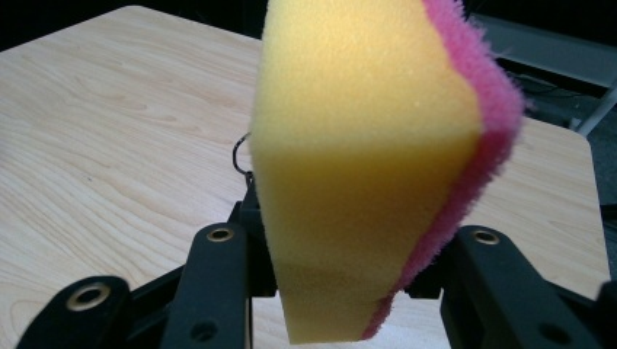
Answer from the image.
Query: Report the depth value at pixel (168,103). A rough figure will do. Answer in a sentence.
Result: The estimated depth of pixel (168,103) from the camera is 0.40 meters.
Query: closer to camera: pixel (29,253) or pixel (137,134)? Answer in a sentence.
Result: Between pixel (29,253) and pixel (137,134), the one that comes first in depth is pixel (29,253).
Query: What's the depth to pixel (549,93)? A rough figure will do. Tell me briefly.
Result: The camera's distance to pixel (549,93) comes out to 1.67 meters.
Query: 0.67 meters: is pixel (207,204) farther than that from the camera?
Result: no
